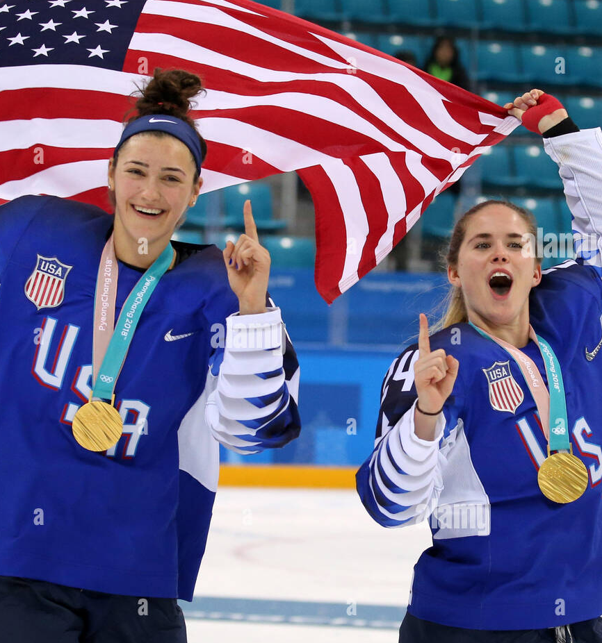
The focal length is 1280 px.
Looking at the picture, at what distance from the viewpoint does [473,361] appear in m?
2.53

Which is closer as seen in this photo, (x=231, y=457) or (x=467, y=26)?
(x=231, y=457)

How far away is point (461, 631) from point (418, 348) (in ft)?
1.79

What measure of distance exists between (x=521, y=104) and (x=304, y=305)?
6.20 m

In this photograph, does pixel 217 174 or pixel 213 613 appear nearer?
pixel 217 174

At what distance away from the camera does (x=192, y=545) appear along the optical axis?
2550mm

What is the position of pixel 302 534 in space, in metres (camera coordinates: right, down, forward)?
(0.01, 1.31, 7.85)

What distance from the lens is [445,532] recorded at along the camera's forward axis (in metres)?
2.47

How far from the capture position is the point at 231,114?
3407 mm

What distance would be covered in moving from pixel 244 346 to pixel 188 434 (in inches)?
12.3

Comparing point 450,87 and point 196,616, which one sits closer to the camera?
point 450,87

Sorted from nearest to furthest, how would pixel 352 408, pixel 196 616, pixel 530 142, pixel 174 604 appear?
pixel 174 604 → pixel 196 616 → pixel 352 408 → pixel 530 142

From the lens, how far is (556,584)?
2.40m

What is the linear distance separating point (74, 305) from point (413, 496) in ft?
2.46

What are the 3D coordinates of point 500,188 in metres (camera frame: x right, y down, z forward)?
(1.75, -1.16, 11.34)

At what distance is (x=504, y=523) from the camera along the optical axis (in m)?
2.42

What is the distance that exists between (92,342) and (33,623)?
1.76 feet

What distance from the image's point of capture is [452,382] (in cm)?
235

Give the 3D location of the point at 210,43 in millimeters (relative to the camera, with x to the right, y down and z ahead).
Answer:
(-244, -753, 3486)

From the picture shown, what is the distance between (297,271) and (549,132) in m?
6.41

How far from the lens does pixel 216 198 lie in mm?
9664

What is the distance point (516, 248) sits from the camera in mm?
2659

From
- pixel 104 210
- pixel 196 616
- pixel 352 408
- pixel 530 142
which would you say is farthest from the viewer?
pixel 530 142
